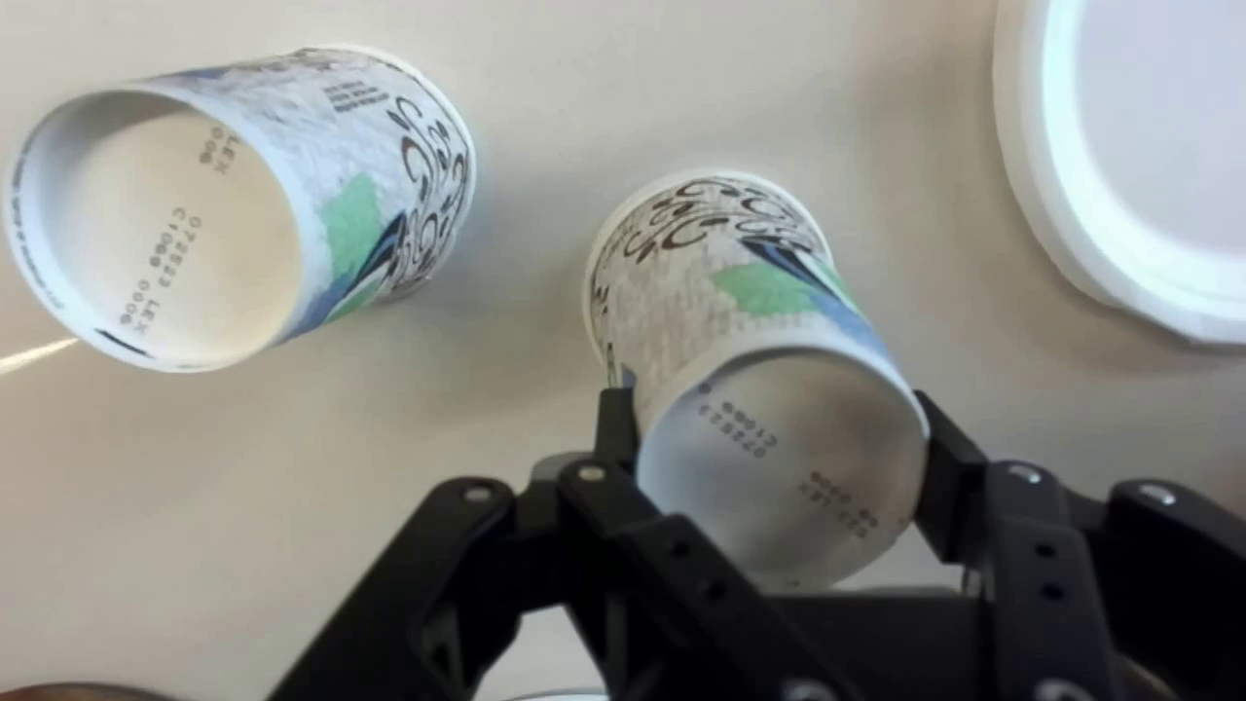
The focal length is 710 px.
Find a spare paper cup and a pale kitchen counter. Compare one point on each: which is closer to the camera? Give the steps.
Spare paper cup: pixel (243, 214), depth ≈ 15.2 cm
Pale kitchen counter: pixel (516, 370), depth ≈ 28.1 cm
Comparison: 15.2 < 28.1
Closer: spare paper cup
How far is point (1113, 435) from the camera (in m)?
0.296
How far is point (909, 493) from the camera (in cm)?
14.5
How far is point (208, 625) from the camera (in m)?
0.321
